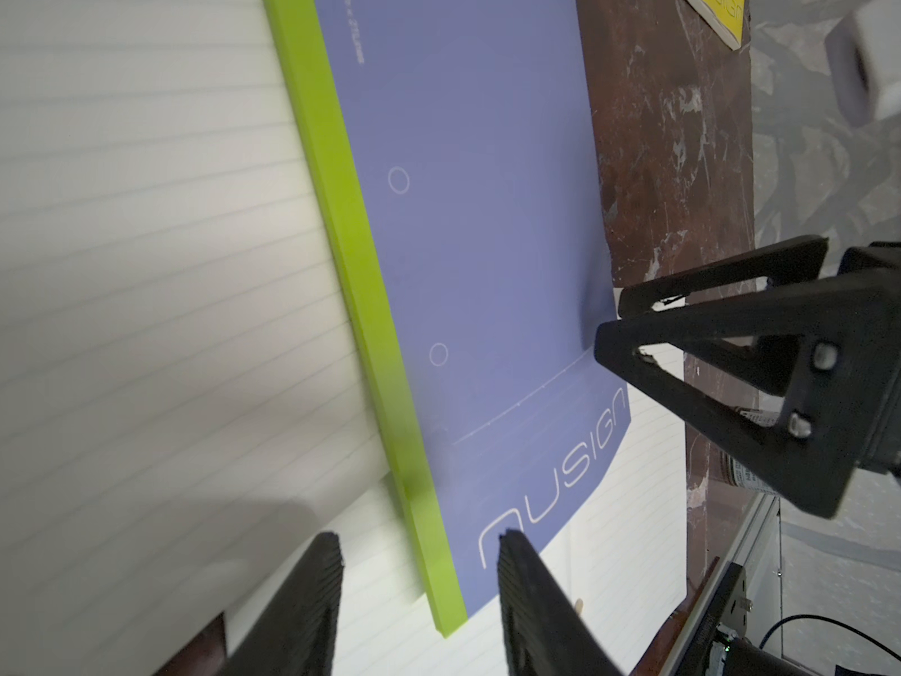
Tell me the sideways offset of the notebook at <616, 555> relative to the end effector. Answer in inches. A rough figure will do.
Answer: right by 4
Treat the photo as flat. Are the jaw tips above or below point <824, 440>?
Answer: below
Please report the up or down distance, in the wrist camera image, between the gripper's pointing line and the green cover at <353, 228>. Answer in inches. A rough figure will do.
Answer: up by 3
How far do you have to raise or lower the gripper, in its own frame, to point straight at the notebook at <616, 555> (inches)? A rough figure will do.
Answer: down by 4
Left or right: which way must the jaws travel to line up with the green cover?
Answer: left
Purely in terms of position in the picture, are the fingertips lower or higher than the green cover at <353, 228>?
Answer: lower
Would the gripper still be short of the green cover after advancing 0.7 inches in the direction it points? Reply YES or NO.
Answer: YES
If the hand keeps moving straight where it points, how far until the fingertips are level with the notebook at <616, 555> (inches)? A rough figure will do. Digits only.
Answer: 3
